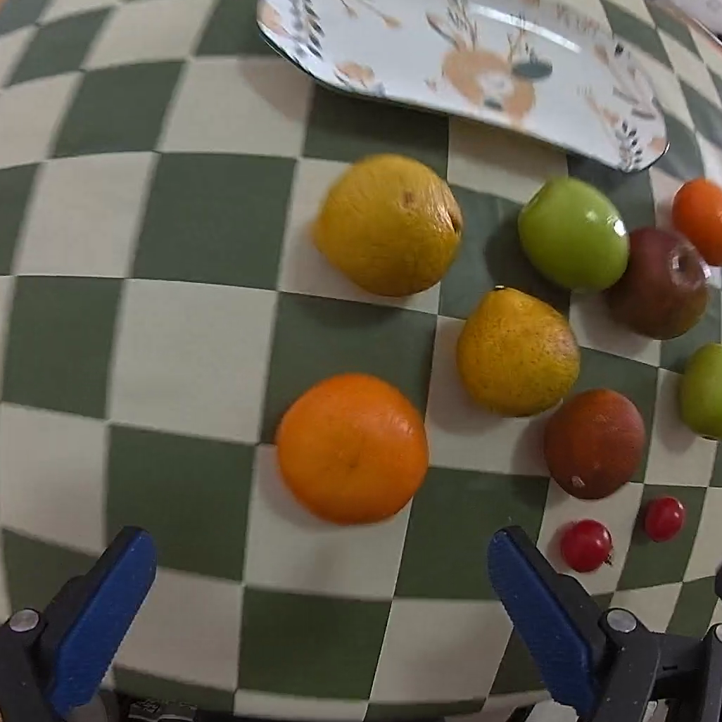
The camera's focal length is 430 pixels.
- When shrinking the frame from the right edge only, which survives the crop longest, the green apple @ (x=572, y=233) or the orange @ (x=351, y=447)?
- The orange
- To tow the orange @ (x=351, y=447) farther from the green apple @ (x=572, y=233), which way should the robot drag it, left or right?
- Left
- Would taping a card over the right half of the image leave the dark red apple @ (x=660, y=283) mostly uncovered?
- No
